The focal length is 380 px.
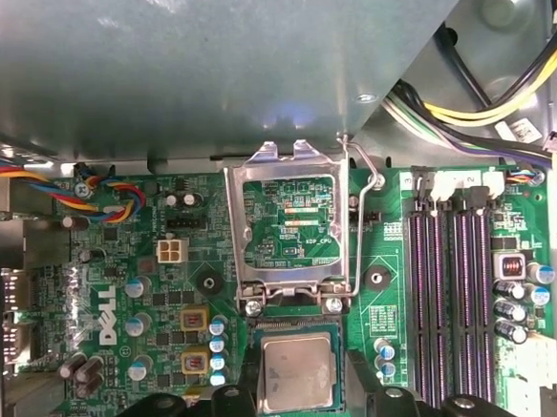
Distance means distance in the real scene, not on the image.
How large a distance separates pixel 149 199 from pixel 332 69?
0.115 m

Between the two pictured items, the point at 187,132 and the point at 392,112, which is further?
the point at 392,112

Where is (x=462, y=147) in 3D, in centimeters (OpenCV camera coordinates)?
(8.0, -2.7, 16.3)

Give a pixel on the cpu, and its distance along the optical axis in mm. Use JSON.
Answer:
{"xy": [297, 369], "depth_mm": 157}

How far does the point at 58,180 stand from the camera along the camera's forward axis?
6.80 inches

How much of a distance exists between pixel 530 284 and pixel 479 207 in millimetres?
46

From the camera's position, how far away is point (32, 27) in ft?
0.212

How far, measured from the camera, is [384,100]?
0.531 feet

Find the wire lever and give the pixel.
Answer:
[359, 239]

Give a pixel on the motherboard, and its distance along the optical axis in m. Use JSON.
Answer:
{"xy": [161, 272], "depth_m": 0.170}

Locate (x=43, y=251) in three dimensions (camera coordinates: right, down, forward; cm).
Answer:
(-9.5, 1.7, 15.2)

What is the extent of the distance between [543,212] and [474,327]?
63 millimetres

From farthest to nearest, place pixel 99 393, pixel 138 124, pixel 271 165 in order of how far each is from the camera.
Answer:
pixel 99 393 > pixel 271 165 > pixel 138 124

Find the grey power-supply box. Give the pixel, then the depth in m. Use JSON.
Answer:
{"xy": [218, 62], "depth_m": 0.079}

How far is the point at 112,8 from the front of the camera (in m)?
0.059

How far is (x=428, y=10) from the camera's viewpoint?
62 millimetres

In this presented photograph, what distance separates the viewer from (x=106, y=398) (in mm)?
166

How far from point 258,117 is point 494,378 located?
0.150 m

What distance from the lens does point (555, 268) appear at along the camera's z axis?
17.8 centimetres

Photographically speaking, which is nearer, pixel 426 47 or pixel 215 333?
pixel 215 333

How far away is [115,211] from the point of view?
0.170m
